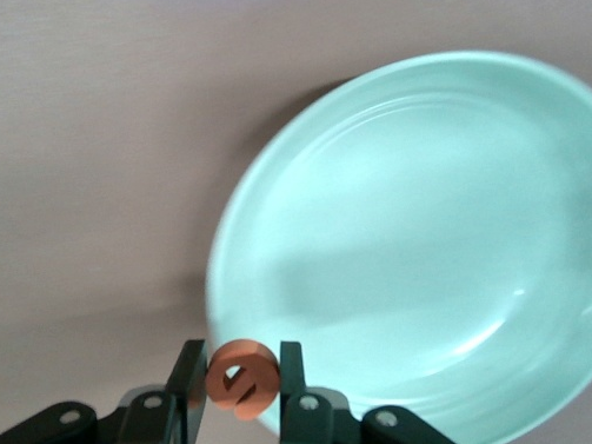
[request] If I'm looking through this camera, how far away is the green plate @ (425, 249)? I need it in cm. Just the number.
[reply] 22
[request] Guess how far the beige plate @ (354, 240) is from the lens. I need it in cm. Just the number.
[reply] no beige plate in this image
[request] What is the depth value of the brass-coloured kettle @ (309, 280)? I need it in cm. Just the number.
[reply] no brass-coloured kettle in this image
